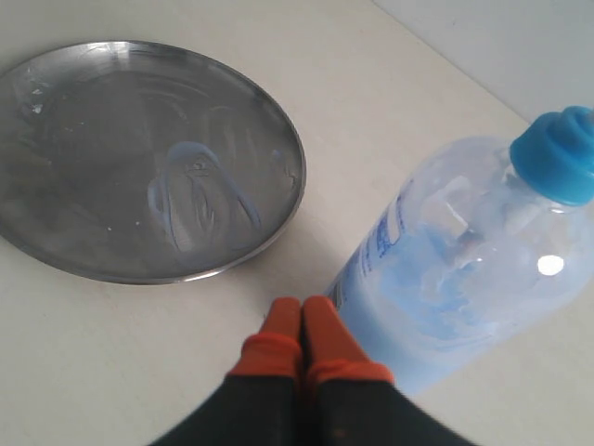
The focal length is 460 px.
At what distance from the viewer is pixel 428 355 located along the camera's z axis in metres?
0.224

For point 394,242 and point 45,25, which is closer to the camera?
point 394,242

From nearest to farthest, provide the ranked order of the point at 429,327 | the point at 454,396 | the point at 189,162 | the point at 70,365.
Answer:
the point at 429,327, the point at 70,365, the point at 454,396, the point at 189,162

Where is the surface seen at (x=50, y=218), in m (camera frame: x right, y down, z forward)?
(-0.169, 0.009, 0.318)

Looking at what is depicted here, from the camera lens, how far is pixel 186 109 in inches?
16.36

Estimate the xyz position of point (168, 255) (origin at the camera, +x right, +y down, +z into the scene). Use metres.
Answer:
(-0.090, 0.036, 0.326)

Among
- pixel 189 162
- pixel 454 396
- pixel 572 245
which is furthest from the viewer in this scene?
pixel 189 162

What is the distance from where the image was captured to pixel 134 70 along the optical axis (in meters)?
0.424

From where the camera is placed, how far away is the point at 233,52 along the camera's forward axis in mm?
491

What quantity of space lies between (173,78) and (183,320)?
0.235 meters

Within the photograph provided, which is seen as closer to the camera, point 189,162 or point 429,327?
point 429,327

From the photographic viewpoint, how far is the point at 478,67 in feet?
1.914

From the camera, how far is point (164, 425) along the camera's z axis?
0.265 meters

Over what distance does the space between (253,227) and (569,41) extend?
16.03 inches

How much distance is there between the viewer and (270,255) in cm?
35.4

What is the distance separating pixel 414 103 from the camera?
53.3 centimetres

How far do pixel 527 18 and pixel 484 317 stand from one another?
1.478 ft

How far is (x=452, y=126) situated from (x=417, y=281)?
37.0cm

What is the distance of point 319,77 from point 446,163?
1.105 feet

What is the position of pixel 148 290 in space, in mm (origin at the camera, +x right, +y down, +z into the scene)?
(-99, 57, 310)

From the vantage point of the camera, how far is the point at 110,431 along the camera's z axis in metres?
0.255

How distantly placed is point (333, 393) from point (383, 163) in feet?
1.300

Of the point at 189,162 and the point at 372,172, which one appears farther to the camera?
the point at 372,172
